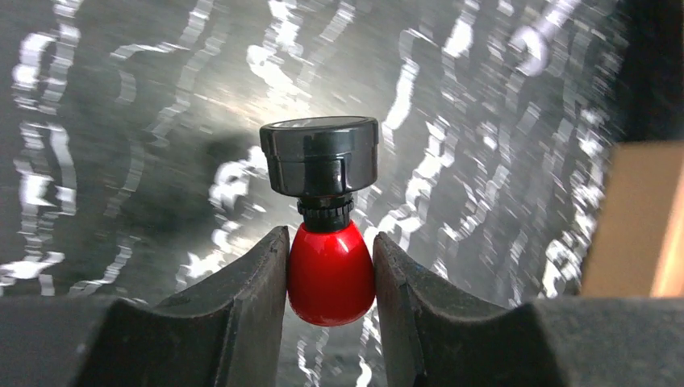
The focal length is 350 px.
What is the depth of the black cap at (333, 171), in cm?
11.7
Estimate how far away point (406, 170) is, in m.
0.254
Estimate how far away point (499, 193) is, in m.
0.299
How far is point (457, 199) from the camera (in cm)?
28.0
